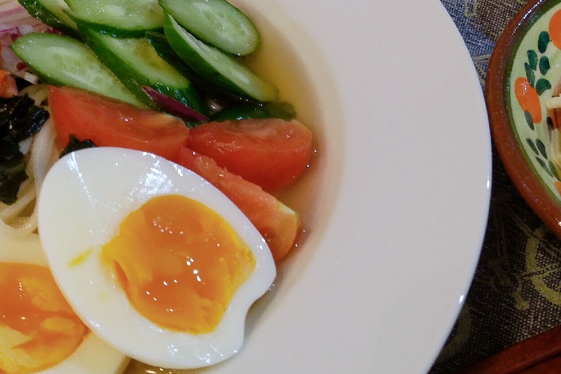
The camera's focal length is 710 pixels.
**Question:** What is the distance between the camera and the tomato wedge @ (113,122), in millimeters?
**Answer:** That's 192 millimeters.

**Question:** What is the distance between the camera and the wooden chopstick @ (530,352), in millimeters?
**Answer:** That's 162 millimeters.

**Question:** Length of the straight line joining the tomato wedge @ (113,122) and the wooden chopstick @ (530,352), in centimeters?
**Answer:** roughly 11.8 centimeters

